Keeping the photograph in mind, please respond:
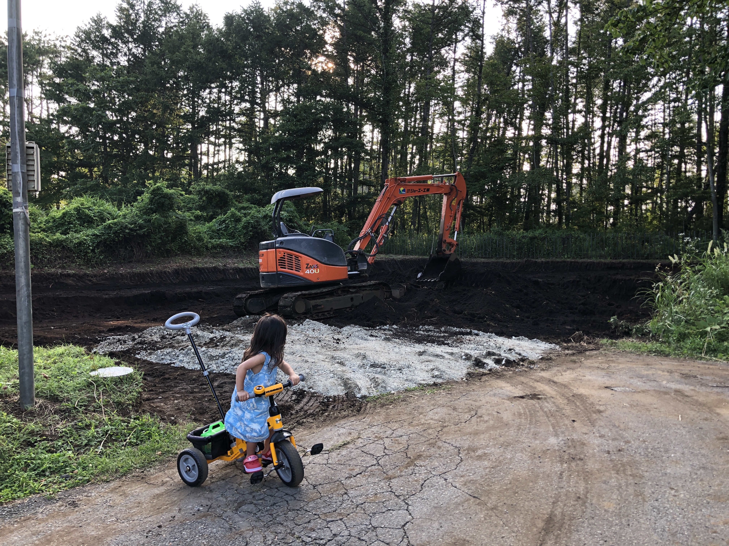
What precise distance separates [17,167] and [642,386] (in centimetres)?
663

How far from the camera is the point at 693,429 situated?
427 centimetres

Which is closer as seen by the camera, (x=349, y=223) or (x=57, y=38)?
(x=349, y=223)

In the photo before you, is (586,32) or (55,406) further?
(586,32)

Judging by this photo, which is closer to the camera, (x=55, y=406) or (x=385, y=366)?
(x=55, y=406)

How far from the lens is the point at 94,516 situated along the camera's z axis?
310 cm

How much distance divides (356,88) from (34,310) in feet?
77.0

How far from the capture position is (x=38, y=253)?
1420 cm

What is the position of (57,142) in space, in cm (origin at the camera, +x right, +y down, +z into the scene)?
(-1809, -771, 2942)

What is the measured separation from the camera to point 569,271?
1819 centimetres

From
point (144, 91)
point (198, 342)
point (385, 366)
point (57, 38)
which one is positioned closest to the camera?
point (385, 366)

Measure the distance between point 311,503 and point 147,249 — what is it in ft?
50.9

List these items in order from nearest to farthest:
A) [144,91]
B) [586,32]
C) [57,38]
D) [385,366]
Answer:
[385,366], [586,32], [144,91], [57,38]

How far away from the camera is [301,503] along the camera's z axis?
3.15 metres

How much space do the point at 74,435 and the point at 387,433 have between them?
262 centimetres

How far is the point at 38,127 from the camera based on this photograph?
28859 millimetres

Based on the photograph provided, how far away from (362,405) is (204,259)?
14240 mm

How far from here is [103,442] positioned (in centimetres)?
416

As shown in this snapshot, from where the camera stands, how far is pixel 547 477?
343 centimetres

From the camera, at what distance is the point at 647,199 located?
25.2 meters

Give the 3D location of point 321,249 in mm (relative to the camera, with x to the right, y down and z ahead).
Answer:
(-900, -481, 10336)

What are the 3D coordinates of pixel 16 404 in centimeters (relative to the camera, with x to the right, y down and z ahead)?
(-310, 117, 445)

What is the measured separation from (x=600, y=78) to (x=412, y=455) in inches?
1119
